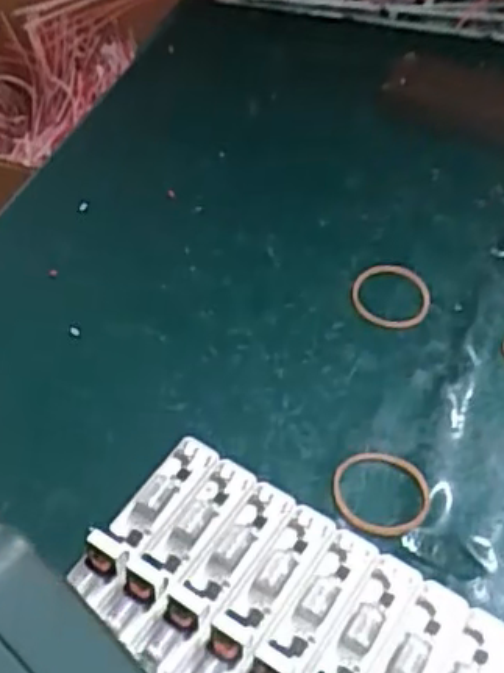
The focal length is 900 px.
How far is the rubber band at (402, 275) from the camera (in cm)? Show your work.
Opposite edges: (349, 296), (431, 296)
Real size ≈ 3.1 cm
Size in pixels = 431 − 349 = 82 px
Distance from the camera = focal length × real size / size in pixels = 900 × 3.1 / 82 = 34.0 cm
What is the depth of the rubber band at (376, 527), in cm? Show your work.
Opposite edges: (331, 495), (430, 495)
Real size ≈ 3.2 cm
Size in pixels = 430 − 331 = 99 px
Distance from the camera = focal length × real size / size in pixels = 900 × 3.2 / 99 = 29.1 cm
